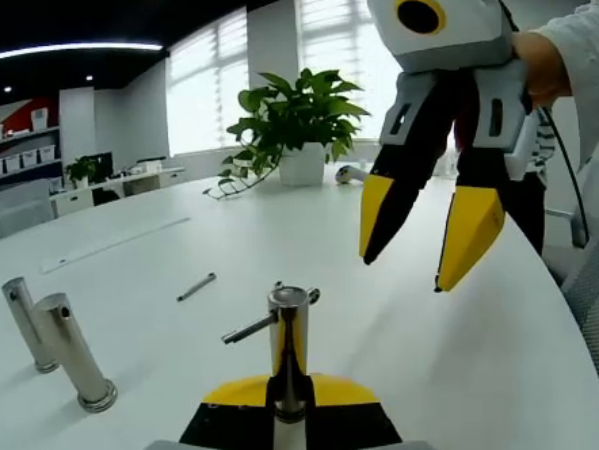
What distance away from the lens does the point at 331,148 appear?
897mm

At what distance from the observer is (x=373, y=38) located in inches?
82.21

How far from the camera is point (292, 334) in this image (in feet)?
0.306

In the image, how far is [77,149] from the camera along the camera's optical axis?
12.409 feet

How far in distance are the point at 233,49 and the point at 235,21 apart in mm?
414

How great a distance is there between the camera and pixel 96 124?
13.382ft

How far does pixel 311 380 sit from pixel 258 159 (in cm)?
69.9

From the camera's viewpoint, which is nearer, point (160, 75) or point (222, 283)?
point (222, 283)

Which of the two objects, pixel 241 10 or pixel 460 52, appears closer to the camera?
pixel 460 52

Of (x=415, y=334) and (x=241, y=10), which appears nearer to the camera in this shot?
(x=415, y=334)

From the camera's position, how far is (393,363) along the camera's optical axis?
14.4 centimetres

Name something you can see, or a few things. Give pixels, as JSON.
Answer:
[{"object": "cotter pin", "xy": [251, 328]}]

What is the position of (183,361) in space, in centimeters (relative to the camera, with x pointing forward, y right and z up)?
(15.0, -7.0, -8.2)

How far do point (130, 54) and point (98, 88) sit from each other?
3.531 ft

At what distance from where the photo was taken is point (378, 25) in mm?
136

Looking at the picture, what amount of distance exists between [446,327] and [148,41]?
4.923 m

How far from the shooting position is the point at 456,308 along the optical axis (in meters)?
0.193

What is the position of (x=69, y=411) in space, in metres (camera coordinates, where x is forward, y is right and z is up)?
(0.093, -0.127, -0.100)
